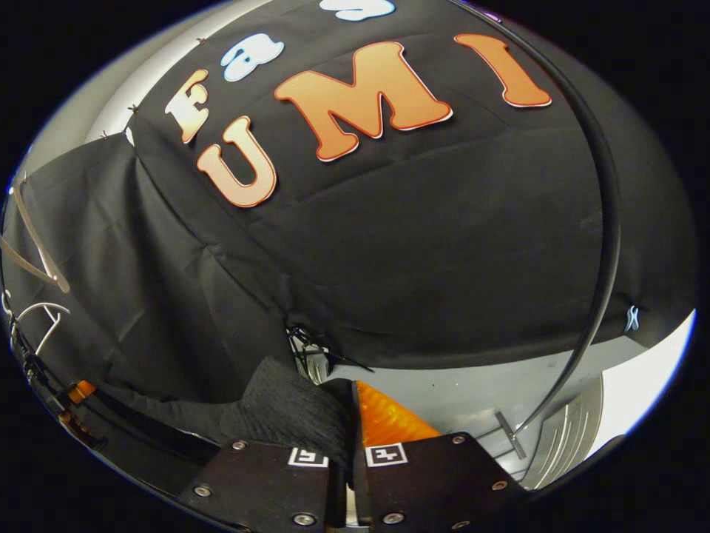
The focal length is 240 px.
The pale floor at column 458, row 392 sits 92.7 cm from the camera.
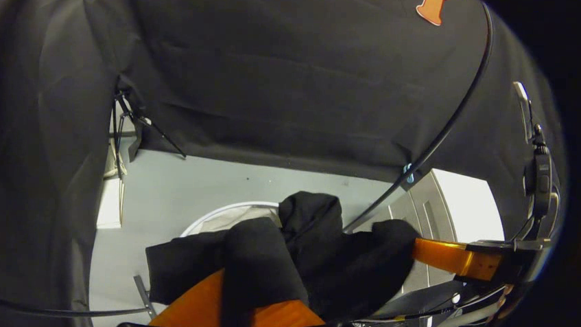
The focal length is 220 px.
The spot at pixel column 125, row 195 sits 78.6 cm from the camera.
